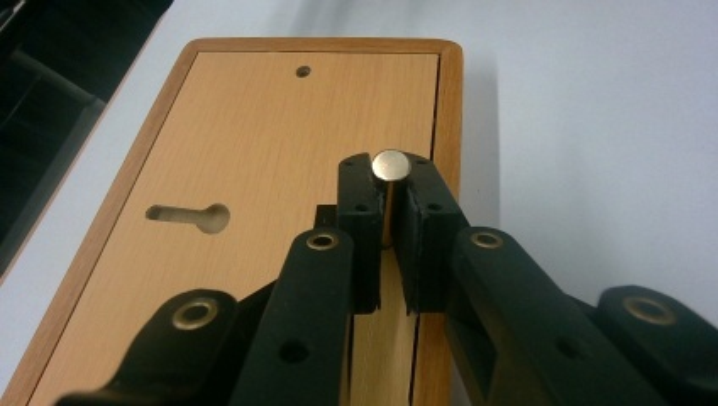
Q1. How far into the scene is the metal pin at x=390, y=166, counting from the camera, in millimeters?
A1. 94 mm.

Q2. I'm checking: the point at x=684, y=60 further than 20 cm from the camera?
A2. No.

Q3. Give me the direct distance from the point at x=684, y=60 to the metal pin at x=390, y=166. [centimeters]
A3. 10.5 cm.

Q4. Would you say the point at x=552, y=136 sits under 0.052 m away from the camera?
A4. No.

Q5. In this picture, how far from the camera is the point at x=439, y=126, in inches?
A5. 4.9 in.

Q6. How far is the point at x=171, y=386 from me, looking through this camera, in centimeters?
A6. 4.7 cm.

